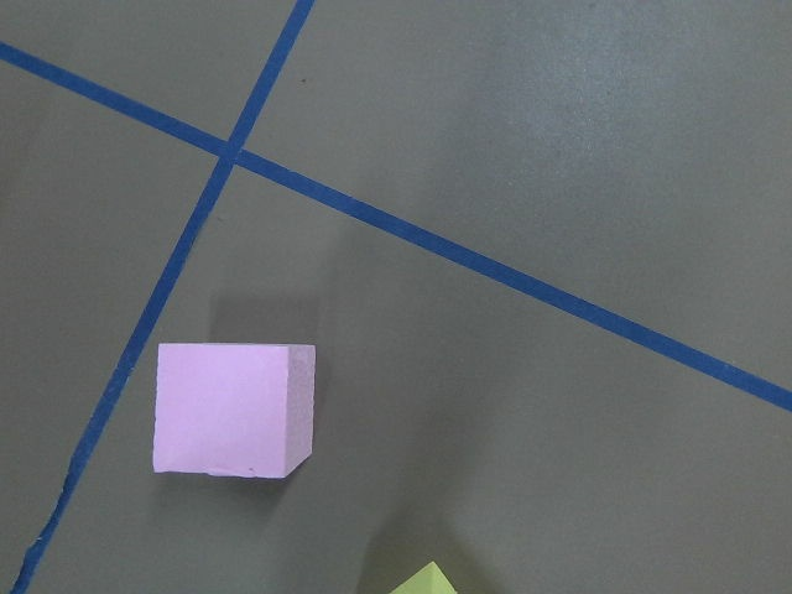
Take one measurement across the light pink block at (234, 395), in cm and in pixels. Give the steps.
Physical size ≈ 6.0 cm
Endpoints: (231, 475), (236, 344)
Size in pixels = √((236 - 231)² + (475 - 344)²) = 131 px
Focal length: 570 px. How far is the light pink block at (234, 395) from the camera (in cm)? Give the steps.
Distance = focal length × physical size / size in pixels = 570 × 6.0 / 131 = 26.1 cm
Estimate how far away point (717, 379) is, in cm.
31.3
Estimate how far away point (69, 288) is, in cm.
33.6
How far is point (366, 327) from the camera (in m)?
0.325
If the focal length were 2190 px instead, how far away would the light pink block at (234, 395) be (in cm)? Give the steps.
Distance = focal length × physical size / size in pixels = 2190 × 6.0 / 131 = 100.3 cm
